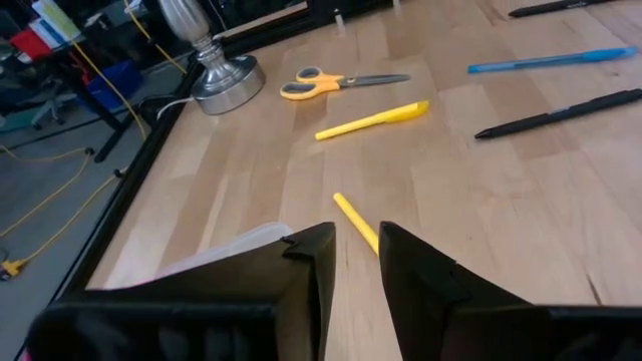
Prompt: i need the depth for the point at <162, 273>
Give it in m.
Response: 0.347 m

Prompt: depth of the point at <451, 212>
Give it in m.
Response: 0.278 m

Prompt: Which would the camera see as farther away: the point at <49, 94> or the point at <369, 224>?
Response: the point at <49, 94>

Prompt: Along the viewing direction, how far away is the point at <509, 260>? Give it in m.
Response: 0.237 m

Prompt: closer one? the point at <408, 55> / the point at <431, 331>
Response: the point at <431, 331>

